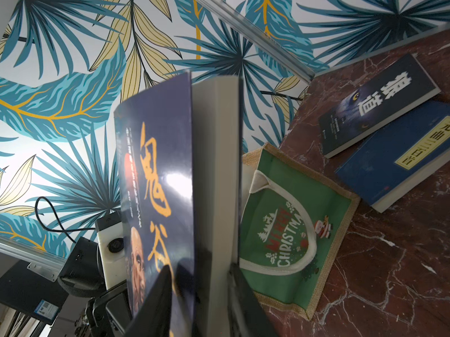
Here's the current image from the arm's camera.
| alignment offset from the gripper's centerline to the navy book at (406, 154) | 14 inches to the right, then 2 inches down |
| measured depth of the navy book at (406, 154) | 13 inches |
